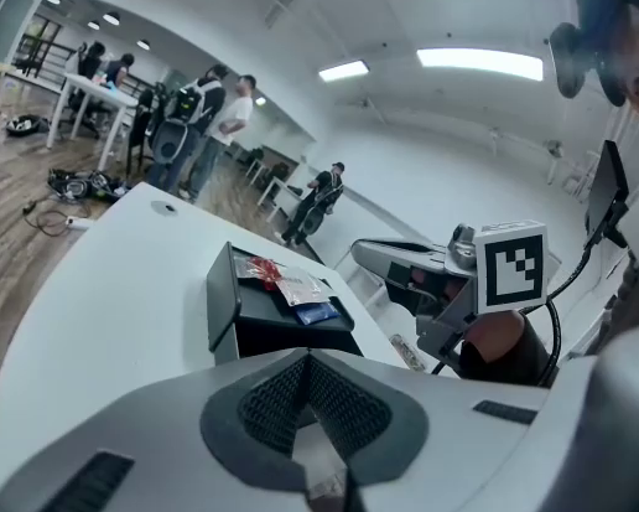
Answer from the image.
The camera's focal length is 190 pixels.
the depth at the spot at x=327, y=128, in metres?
4.18 metres from the camera.
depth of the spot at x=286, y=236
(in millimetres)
It's roughly 3074 millimetres from the lens.
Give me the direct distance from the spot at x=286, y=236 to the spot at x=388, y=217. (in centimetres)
That's roughly 164 centimetres.
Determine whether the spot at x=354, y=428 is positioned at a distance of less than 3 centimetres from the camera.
no
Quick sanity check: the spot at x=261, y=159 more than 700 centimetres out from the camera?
no
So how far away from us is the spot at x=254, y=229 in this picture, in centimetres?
The camera is 270 centimetres from the spot at x=254, y=229.
